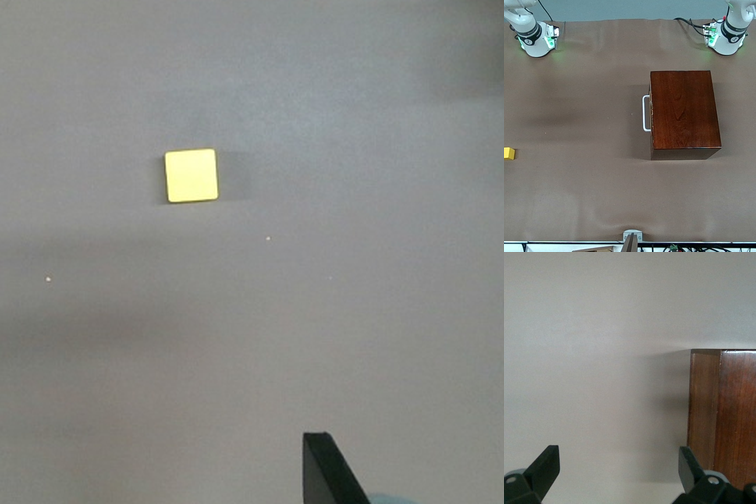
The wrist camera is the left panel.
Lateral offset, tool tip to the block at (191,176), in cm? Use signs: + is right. 2.5
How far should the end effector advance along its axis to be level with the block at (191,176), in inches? 15.1
